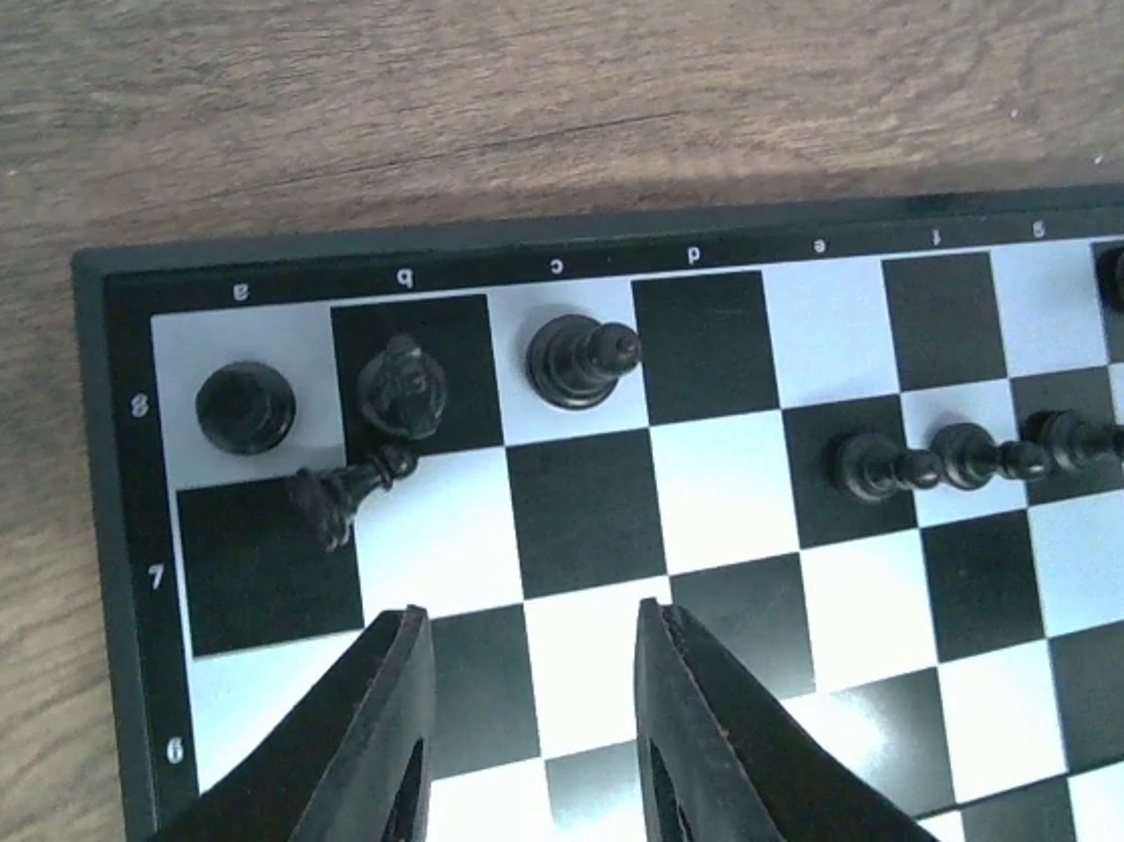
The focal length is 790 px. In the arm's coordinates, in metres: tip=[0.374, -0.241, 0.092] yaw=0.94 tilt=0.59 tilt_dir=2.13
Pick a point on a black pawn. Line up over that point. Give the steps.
Black pawn: pixel (875, 468)
Spot straight below the gripper: (459, 573)
Gap right in the picture ≈ 0.090 m
Gap up in the picture ≈ 0.019 m
Picture right, in the arm's axes = (cos(yaw), sin(yaw)) = (cos(0.94), sin(0.94)) = (0.590, 0.808)
Picture up, in the arm's axes = (-sin(yaw), cos(yaw)) = (-0.808, 0.590)
Move = gap right × picture right + gap up × picture up = 0.090 × (0.590, 0.808) + 0.019 × (-0.808, 0.590) = (0.038, 0.084) m
Goal = tip + move = (0.374, -0.241) + (0.038, 0.084) = (0.412, -0.157) m
Length of the move = √(0.038² + 0.084²) = 0.092 m
Lined up before moving (within 0.02 m)? 0.092 ≥ 0.02, so no
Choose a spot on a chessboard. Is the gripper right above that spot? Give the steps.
Chessboard: pixel (963, 641)
Spot straight below the gripper: (459, 573)
Gap right in the picture ≈ 0.119 m
Gap up in the picture ≈ -0.022 m
Picture right, in the arm's axes = (cos(yaw), sin(yaw)) = (cos(0.94), sin(0.94)) = (0.590, 0.808)
Picture up, in the arm's axes = (-sin(yaw), cos(yaw)) = (-0.808, 0.590)
Move = gap right × picture right + gap up × picture up = 0.119 × (0.590, 0.808) + (-0.022) × (-0.808, 0.590) = (0.088, 0.083) m
Goal = tip + move = (0.374, -0.241) + (0.088, 0.083) = (0.462, -0.158) m
Length of the move = √(0.088² + 0.083²) = 0.121 m
Lined up (within 0.02 m)? 0.121 ≥ 0.02, so no
